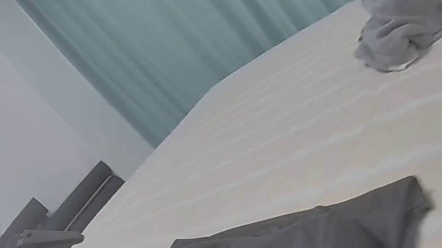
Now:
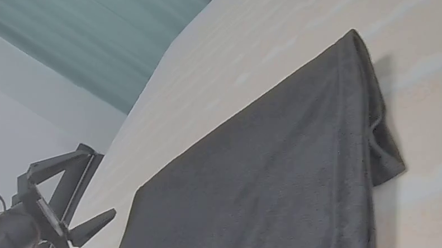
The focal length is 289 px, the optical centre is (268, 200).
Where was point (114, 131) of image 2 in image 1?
[138, 162]
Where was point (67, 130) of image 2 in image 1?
[91, 145]
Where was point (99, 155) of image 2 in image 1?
[118, 179]
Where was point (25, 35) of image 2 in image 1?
[73, 45]
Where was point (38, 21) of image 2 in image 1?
[88, 35]
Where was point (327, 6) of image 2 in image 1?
[397, 102]
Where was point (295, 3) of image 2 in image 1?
[360, 88]
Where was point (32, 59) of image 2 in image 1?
[73, 69]
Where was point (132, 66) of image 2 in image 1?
[168, 100]
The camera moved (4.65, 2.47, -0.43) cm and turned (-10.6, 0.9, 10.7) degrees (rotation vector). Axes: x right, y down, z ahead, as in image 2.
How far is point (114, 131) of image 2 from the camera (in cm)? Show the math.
Match in image 1: (138, 162)
Lens distortion: too large to triangulate
Estimated depth ≈ 243.8 cm
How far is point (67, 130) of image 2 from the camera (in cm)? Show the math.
Match in image 1: (91, 145)
Lens distortion: too large to triangulate
Estimated depth ≈ 212.6 cm
